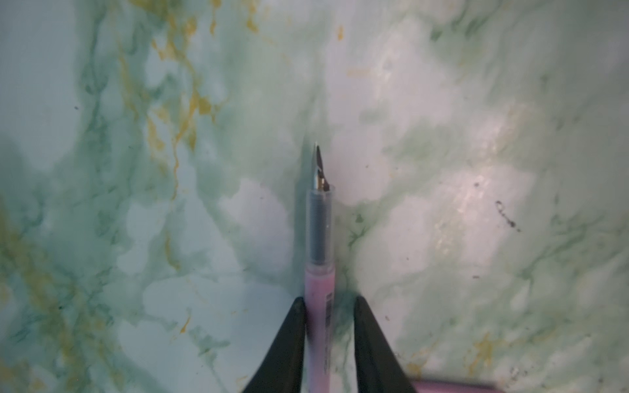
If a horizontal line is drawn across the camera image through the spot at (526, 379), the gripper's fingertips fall above it.
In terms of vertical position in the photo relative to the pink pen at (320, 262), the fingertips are further down.
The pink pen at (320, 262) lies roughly 26 millimetres from the fingertips.
